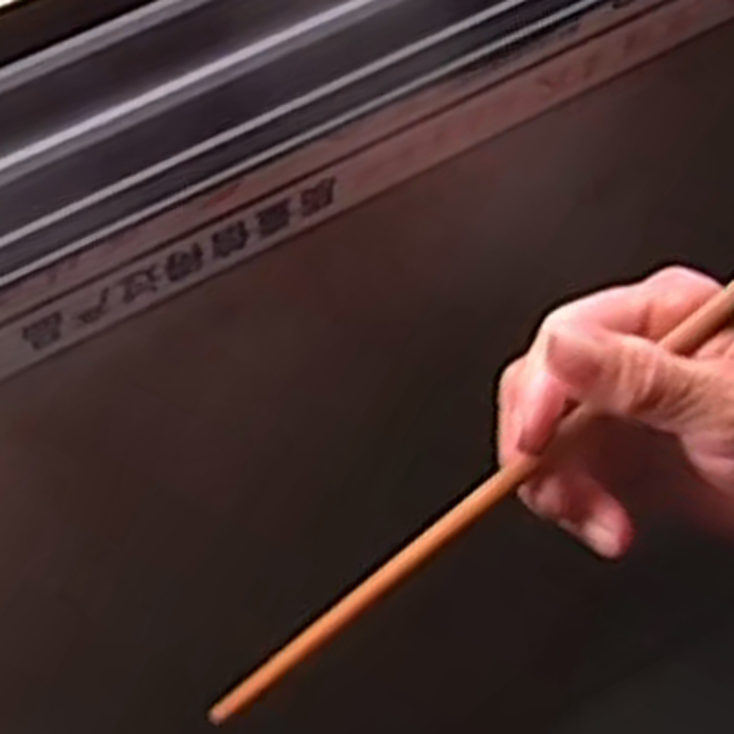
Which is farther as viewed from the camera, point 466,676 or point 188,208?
point 466,676

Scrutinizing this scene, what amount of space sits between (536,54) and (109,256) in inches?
5.85

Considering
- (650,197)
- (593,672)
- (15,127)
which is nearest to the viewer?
(15,127)

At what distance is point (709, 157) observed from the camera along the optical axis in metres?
1.079

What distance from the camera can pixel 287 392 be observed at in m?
1.306

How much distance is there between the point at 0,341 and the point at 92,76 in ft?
0.326

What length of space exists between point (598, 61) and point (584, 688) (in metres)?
0.952

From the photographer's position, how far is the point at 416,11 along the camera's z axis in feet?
1.499

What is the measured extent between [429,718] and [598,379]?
1.006 meters

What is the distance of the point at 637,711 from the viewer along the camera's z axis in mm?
1316

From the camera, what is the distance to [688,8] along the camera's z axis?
0.470 m

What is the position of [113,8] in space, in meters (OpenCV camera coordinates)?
(-0.080, -0.113, 0.441)

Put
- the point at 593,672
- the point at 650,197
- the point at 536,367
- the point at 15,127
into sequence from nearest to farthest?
the point at 536,367, the point at 15,127, the point at 650,197, the point at 593,672

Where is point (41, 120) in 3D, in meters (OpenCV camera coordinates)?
(-0.102, -0.078, 0.441)

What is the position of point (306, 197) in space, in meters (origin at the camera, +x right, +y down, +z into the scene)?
(-0.019, -0.052, 0.433)

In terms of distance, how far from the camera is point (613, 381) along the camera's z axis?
0.385 meters

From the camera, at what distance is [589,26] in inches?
17.60

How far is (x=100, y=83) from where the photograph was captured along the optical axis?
447mm

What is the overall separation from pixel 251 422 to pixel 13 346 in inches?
35.50

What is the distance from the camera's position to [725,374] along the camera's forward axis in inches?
15.51

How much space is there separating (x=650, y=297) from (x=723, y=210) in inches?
28.40

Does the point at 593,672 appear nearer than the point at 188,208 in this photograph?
No

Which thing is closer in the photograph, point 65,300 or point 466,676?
point 65,300
